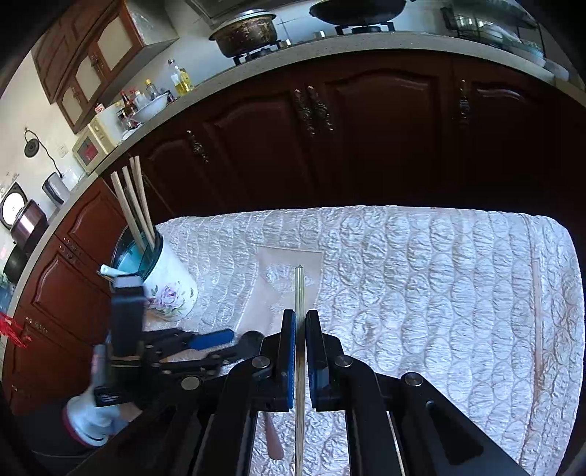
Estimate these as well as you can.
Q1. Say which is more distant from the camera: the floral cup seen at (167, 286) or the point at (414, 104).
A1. the point at (414, 104)

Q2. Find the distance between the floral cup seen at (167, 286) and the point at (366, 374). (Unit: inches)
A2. ~11.8 in

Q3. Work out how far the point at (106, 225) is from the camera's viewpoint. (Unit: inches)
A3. ~37.0 in

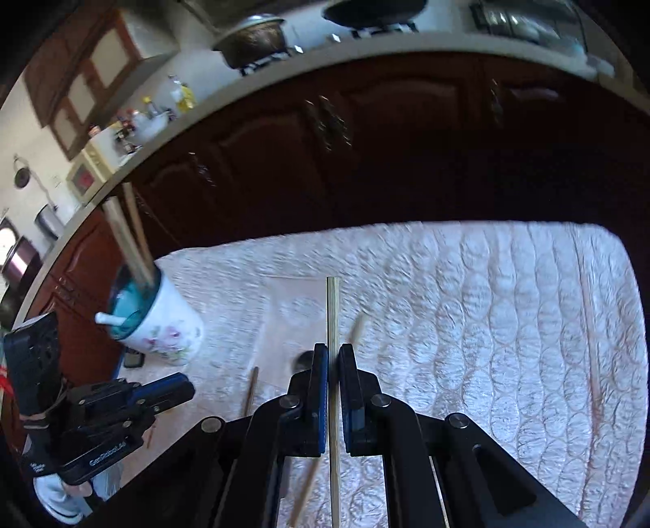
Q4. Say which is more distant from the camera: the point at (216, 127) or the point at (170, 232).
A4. the point at (170, 232)

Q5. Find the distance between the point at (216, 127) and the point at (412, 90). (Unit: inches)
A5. ~20.4 in

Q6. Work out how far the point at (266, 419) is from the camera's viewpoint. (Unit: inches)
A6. ~2.8 in

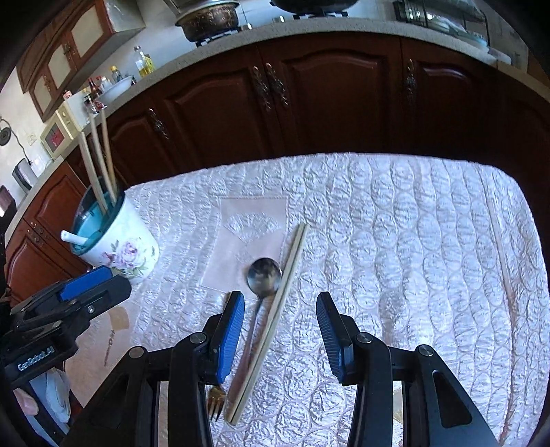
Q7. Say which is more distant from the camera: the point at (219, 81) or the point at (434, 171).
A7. the point at (219, 81)

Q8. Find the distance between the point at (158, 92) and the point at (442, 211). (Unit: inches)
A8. ~32.1 in

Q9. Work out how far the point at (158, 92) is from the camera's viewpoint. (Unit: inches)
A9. ~19.3 in

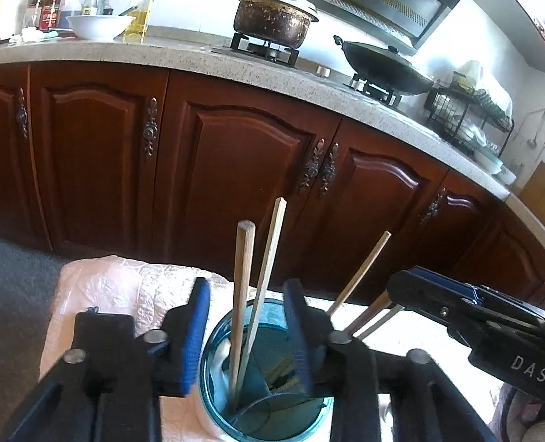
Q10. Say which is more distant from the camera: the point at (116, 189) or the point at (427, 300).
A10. the point at (116, 189)

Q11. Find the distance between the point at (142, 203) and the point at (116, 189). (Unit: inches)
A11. ~3.3 in

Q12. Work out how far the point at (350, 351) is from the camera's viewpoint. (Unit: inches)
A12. ~3.0 in

